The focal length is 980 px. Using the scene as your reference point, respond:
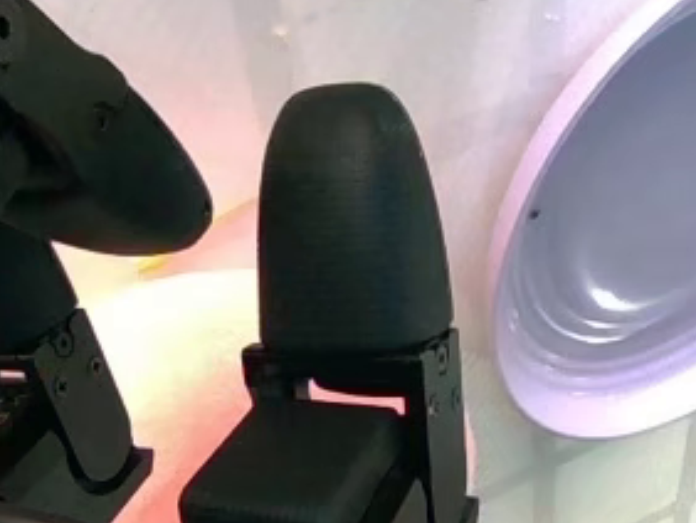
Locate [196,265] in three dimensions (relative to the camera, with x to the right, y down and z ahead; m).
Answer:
(-0.043, 0.002, 0.280)

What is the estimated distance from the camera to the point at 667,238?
1.214 ft

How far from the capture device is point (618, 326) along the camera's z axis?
37.6 centimetres

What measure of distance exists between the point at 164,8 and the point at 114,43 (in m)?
0.014

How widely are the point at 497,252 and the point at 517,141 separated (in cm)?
3.6

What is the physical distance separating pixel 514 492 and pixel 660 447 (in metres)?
0.085

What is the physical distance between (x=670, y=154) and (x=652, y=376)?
9.2 centimetres

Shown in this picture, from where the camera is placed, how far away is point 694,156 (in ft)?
1.161

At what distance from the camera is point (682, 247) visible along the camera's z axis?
37.7cm

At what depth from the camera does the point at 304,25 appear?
26.2cm

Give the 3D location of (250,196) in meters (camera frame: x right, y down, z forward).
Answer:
(-0.028, -0.018, 0.280)

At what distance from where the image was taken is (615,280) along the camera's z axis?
36.8cm

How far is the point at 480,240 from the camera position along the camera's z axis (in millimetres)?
335

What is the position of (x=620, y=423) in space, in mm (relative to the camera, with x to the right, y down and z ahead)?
(105, 63, 372)

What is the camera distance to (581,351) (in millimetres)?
367

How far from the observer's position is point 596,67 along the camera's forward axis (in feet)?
1.012
